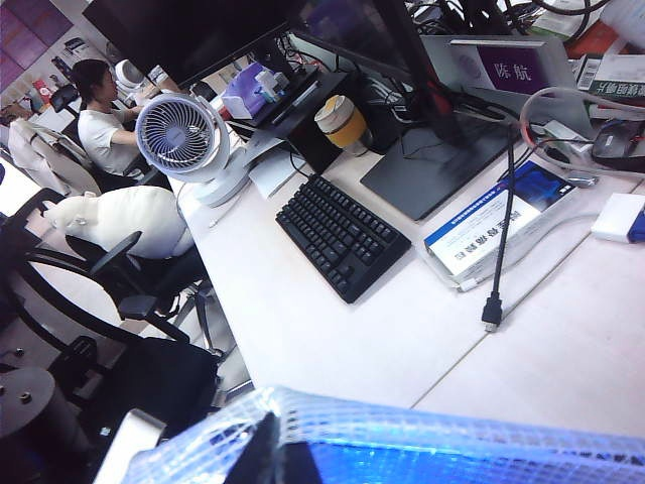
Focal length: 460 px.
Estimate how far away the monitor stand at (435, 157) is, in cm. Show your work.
Real size ≈ 20.9 cm
Opposite edges: (387, 200), (480, 120)
Apparent size = √((480 − 387)² + (200 − 120)²) = 123 px
Distance = focal length × real size / apparent size = 460 × 20.9 / 123 = 78.2 cm
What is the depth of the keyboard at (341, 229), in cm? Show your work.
Real size ≈ 13.3 cm
Opposite edges: (310, 261), (364, 207)
Apparent size = √((364 − 310)² + (261 − 207)²) = 76 px
Distance = focal length × real size / apparent size = 460 × 13.3 / 76 = 80.5 cm
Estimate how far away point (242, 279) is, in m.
0.957
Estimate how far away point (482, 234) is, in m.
0.611
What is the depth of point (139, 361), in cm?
160.0
